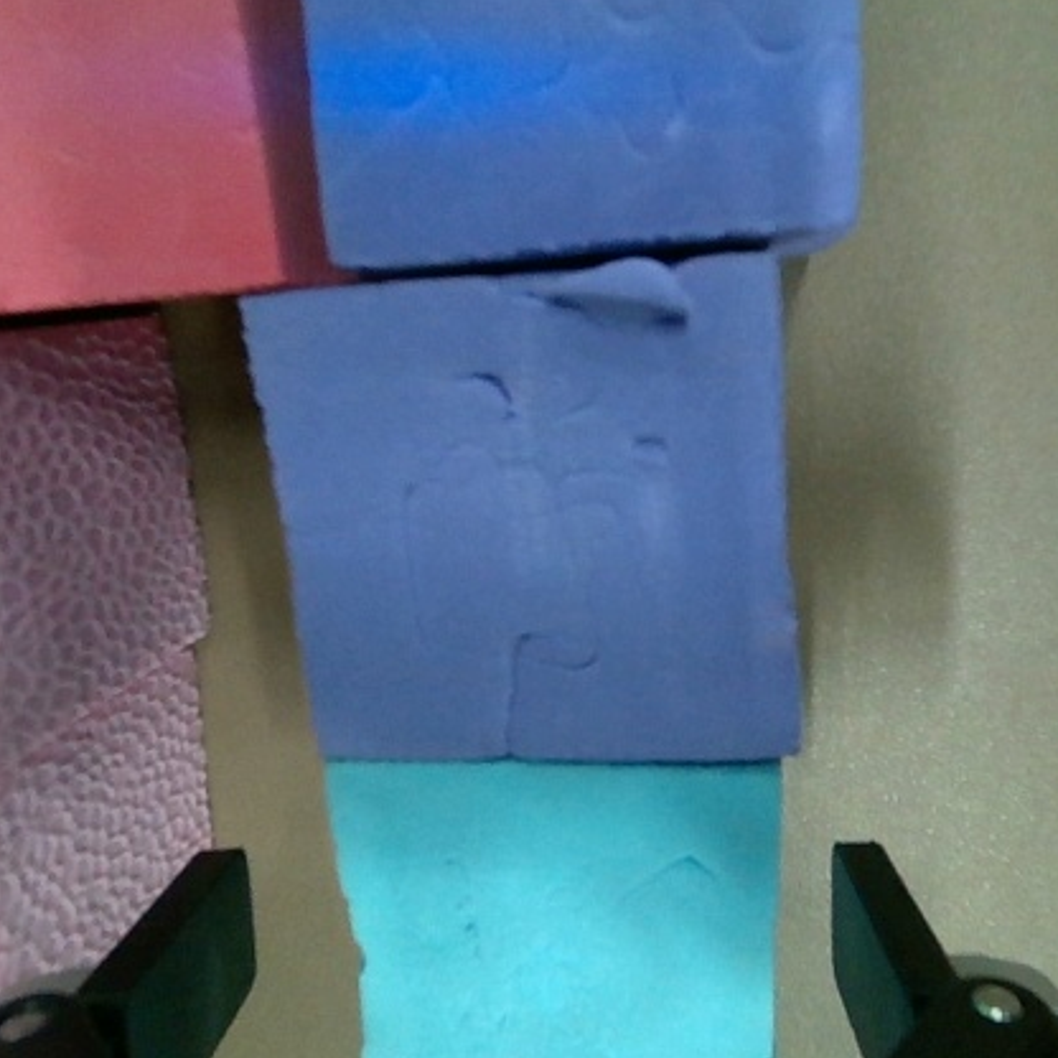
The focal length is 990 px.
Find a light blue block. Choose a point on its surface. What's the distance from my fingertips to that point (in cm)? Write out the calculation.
Where the fingertips would meet: at (544, 861), depth: about 16.4 cm
Light blue block: at (565, 934), depth: about 12.5 cm
Forward = object depth - fingertip depth = 12.5 - 16.4 = -3.9 cm
Right of the fingertips: about 0.5 cm
Down from the fingertips: about -0.4 cm
Distance = sqrt(forward^2 + right^2 + down^2) = sqrt((-3.9)^2 + 0.5^2 + (-0.4)^2) = 4.0 cm
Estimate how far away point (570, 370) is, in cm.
10.8
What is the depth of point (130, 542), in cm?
16.2
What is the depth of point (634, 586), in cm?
11.2
